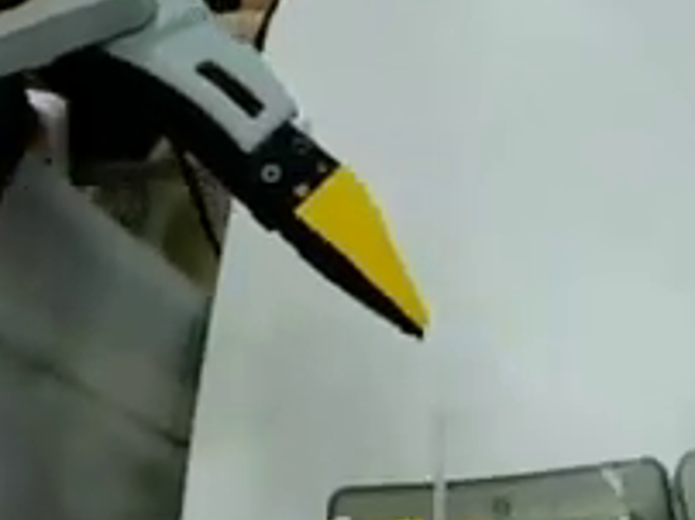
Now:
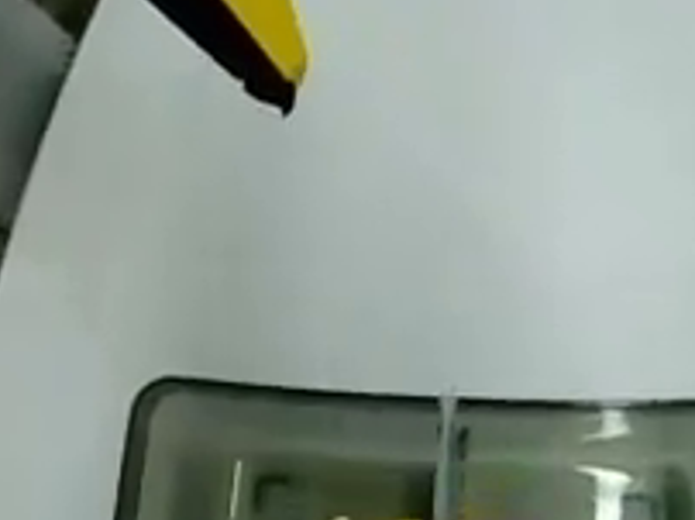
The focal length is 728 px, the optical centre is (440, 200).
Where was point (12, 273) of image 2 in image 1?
[196, 456]
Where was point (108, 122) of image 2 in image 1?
[246, 351]
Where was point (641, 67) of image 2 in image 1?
[592, 275]
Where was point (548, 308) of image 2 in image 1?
[547, 435]
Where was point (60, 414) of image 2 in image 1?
out of view
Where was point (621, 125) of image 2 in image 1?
[582, 317]
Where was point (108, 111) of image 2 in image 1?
[244, 344]
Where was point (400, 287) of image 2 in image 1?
[457, 435]
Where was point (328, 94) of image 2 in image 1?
hidden
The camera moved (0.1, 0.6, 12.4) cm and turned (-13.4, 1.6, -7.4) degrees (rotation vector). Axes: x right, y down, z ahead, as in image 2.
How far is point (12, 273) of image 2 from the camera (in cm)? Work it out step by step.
Match in image 1: (196, 456)
Lens distortion: too large to triangulate
Estimated depth ≈ 19.0 cm
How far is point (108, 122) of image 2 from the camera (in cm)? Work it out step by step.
Match in image 1: (246, 351)
Lens distortion: too large to triangulate
Estimated depth ≈ 21.6 cm
